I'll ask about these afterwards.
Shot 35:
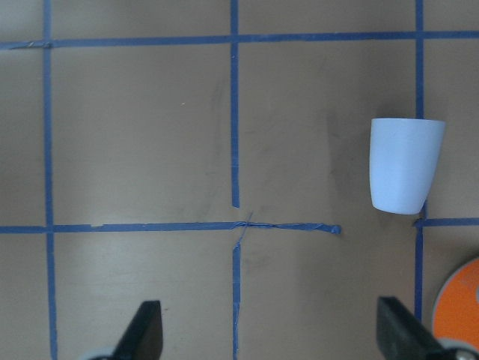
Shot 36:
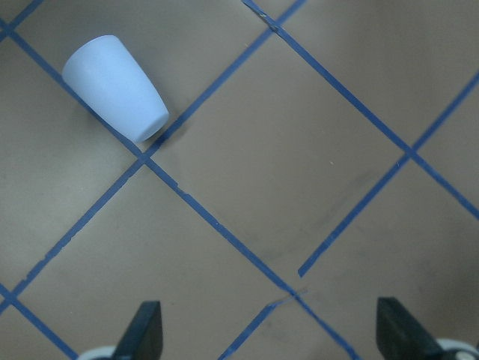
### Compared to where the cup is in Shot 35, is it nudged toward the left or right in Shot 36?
Left.

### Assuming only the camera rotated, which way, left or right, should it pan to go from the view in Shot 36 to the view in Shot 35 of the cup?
Left.

